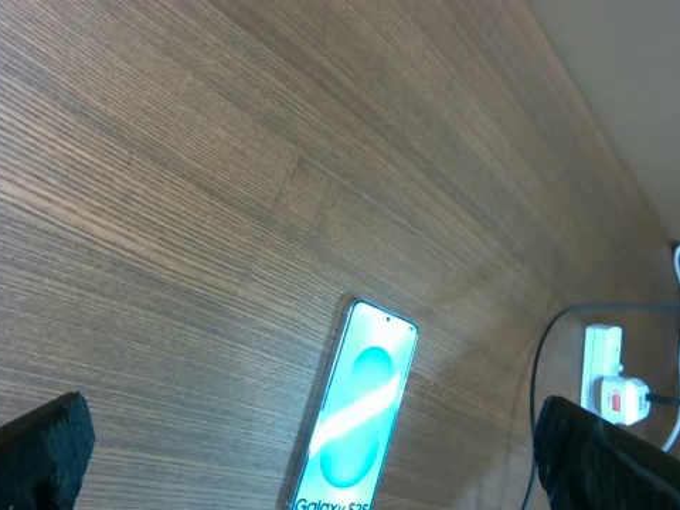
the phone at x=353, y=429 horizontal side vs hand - Right.
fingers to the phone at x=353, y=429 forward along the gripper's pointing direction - 15.3 cm.
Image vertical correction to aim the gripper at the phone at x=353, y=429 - Down.
